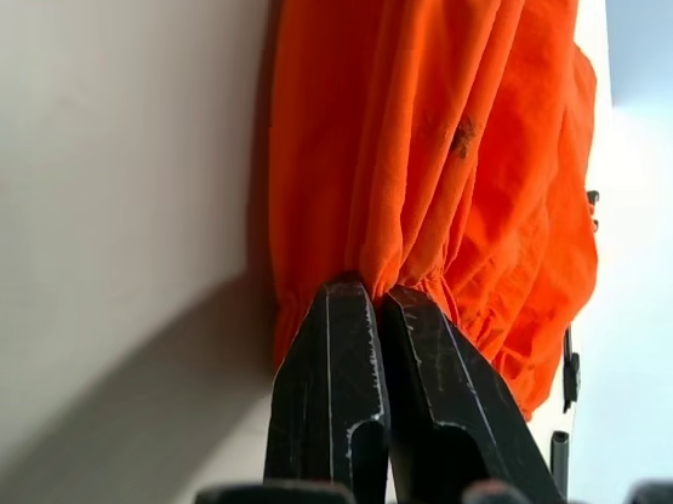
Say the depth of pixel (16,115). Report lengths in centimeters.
6.5 centimeters.

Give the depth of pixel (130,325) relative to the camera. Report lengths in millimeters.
81 millimeters.

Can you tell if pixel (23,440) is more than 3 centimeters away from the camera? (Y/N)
Y.

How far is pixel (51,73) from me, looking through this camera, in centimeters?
6.8 centimeters.

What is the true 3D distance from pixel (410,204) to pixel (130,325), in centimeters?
5.4 centimeters.

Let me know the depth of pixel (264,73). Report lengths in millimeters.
98 millimeters.

